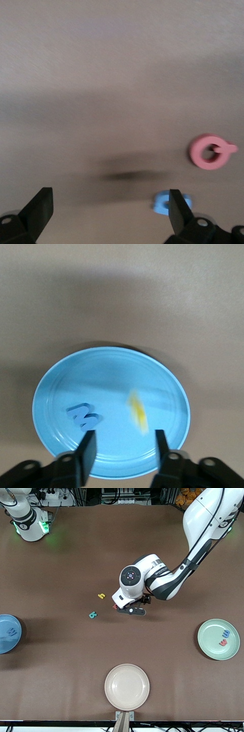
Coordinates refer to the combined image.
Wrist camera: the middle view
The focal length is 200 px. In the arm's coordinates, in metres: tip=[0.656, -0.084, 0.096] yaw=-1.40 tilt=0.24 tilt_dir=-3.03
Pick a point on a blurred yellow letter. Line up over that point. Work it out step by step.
Blurred yellow letter: pixel (138, 412)
Spot straight below the gripper: (130, 387)
Error right in the picture ≈ 0.010 m
Error up in the picture ≈ -0.037 m
Picture right, in the arm's axes = (cos(yaw), sin(yaw)) = (cos(-1.40), sin(-1.40)) = (0.170, -0.985)
Picture up, in the arm's axes = (-sin(yaw), cos(yaw)) = (0.985, 0.170)
Move = error right × picture right + error up × picture up = 0.010 × (0.170, -0.985) + (-0.037) × (0.985, 0.170) = (-0.035, -0.016) m
New position = tip + move = (0.656, -0.084) + (-0.035, -0.016) = (0.621, -0.100) m
Length of the move = √((-0.035)² + (-0.016)²) = 0.038 m
Lined up already (within 0.02 m)? 0.038 ≥ 0.02, so no
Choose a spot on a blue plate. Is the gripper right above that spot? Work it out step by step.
Blue plate: pixel (112, 371)
Spot straight below the gripper: (130, 387)
Error right in the picture ≈ -0.022 m
Error up in the picture ≈ 0.022 m
Picture right, in the arm's axes = (cos(yaw), sin(yaw)) = (cos(-1.40), sin(-1.40)) = (0.170, -0.985)
Picture up, in the arm's axes = (-sin(yaw), cos(yaw)) = (0.985, 0.170)
Move = error right × picture right + error up × picture up = -0.022 × (0.170, -0.985) + 0.022 × (0.985, 0.170) = (0.018, 0.025) m
New position = tip + move = (0.656, -0.084) + (0.018, 0.025) = (0.674, -0.059) m
Length of the move = √(0.018² + 0.025²) = 0.031 m
Lined up (within 0.02 m)? 0.031 ≥ 0.02, so no
